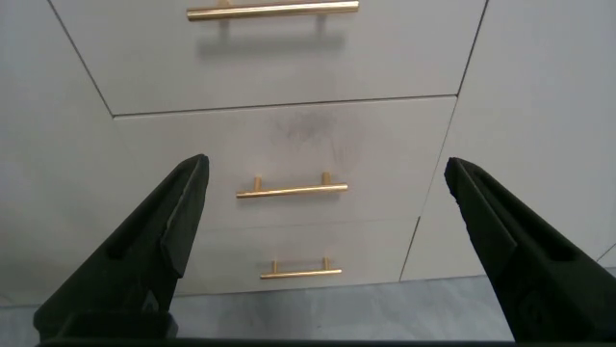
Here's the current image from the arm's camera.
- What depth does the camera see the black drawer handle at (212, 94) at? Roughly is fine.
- No black drawer handle in view, so I can't say.
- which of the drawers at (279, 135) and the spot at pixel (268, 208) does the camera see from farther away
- The spot at pixel (268, 208) is more distant.
